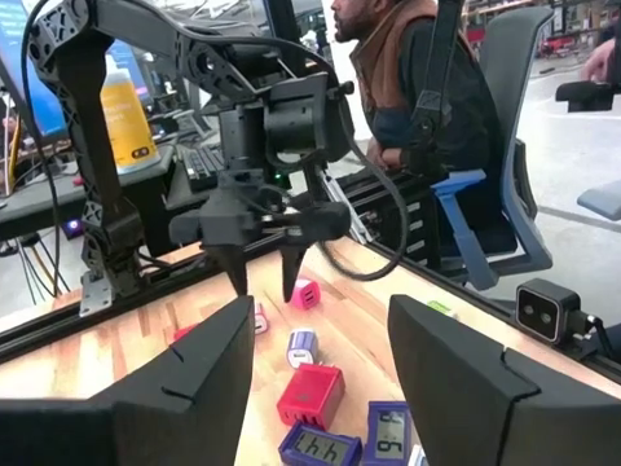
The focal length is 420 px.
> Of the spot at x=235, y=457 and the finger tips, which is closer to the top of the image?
The finger tips.
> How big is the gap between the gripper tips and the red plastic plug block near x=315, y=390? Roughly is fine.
30 cm.
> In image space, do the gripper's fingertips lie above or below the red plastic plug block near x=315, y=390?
Above.
